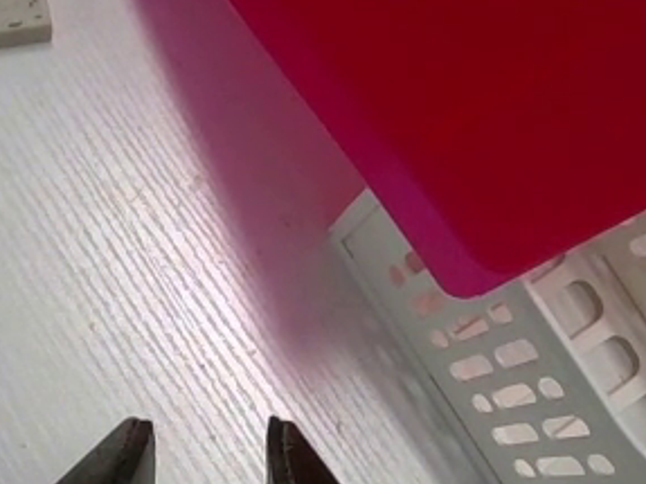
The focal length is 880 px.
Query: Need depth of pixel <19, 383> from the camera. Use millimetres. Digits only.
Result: 269
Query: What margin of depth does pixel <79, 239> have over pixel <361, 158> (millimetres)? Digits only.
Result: 64
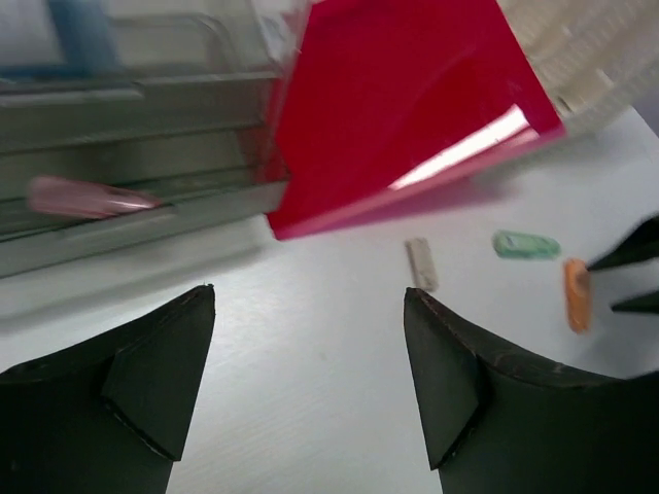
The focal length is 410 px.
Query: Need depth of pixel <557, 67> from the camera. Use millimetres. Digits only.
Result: 519
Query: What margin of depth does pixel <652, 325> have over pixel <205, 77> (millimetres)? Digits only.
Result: 224
